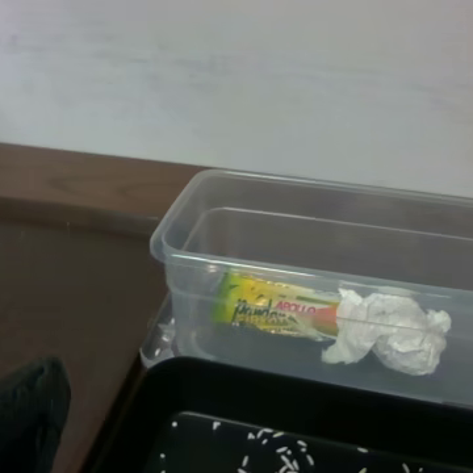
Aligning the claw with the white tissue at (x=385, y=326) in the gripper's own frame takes 70 mm to the right and 88 mm down.
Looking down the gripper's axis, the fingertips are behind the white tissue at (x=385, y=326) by 142 mm.
